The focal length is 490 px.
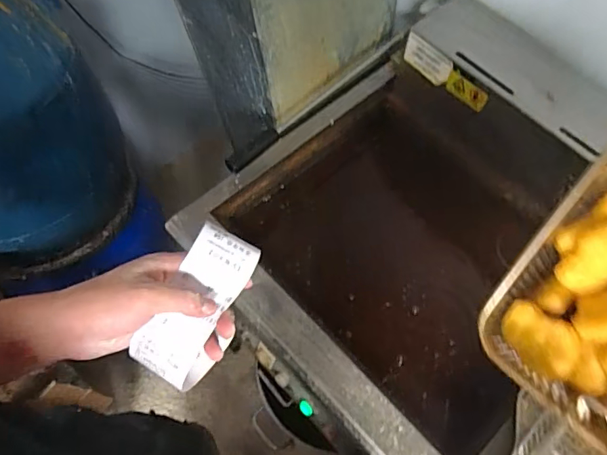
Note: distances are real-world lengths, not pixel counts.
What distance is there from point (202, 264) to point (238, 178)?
371mm

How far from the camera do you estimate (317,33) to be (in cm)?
75.7

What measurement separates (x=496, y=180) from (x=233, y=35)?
501 millimetres

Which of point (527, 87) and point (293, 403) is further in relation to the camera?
point (293, 403)

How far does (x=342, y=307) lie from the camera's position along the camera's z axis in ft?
2.572

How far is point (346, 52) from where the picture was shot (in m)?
0.838

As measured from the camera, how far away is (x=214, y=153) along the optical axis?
160.1 centimetres

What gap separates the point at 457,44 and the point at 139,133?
102.6 cm

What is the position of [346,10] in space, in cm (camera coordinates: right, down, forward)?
(6.7, -33.5, 76.1)

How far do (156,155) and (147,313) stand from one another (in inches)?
51.60

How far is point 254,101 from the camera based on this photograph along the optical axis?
2.707 feet

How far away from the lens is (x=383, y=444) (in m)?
0.609

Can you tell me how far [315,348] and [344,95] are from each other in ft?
1.482

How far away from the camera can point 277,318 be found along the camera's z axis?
0.673 metres

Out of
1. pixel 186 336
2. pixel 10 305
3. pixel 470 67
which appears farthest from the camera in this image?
pixel 470 67

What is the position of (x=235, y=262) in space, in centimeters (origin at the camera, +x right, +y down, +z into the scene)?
(-5.8, 3.0, 42.2)

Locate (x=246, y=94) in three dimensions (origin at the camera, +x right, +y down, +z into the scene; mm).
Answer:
(-98, -228, 843)

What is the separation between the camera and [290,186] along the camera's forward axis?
0.878 m

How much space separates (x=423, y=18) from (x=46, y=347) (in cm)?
71.5

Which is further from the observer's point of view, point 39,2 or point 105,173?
point 105,173

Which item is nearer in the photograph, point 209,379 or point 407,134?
point 407,134

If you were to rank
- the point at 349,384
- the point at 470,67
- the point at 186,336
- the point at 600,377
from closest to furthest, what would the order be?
the point at 600,377 < the point at 186,336 < the point at 349,384 < the point at 470,67

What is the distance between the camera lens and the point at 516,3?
0.945 m
